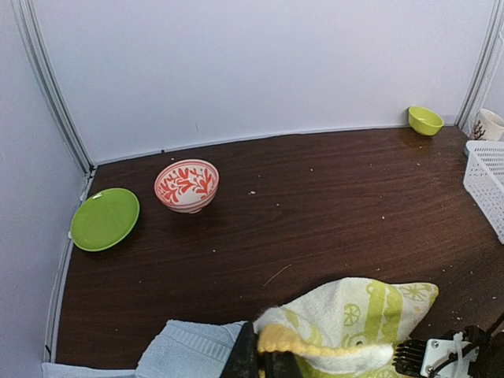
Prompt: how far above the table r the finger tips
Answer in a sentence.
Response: I'd estimate 25.6 cm.

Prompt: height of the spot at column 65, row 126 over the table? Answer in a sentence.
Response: Its height is 11.9 cm.

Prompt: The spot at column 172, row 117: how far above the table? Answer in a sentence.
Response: Its height is 7.2 cm.

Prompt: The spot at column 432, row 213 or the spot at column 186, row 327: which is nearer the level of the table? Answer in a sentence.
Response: It's the spot at column 432, row 213.

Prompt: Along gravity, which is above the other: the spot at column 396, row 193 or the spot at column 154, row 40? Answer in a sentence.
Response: It's the spot at column 154, row 40.

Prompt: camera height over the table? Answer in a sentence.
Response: It's 36.0 cm up.

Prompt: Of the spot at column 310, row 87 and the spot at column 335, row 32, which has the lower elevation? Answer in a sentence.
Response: The spot at column 310, row 87 is lower.

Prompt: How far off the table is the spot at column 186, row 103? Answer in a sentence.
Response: It's 10.1 cm up.

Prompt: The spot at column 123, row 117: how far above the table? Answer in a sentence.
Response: It's 9.7 cm up.

